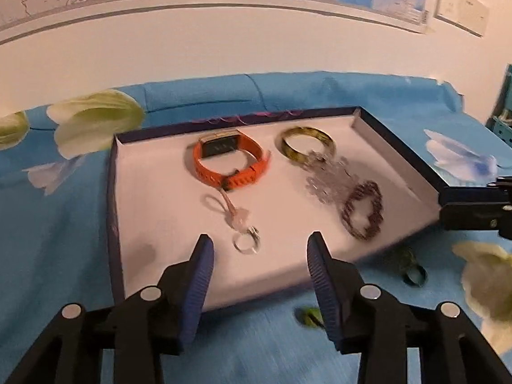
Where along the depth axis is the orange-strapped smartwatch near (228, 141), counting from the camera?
Roughly 27.0 centimeters from the viewpoint.

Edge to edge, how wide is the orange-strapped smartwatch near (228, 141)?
6.9 centimeters, roughly.

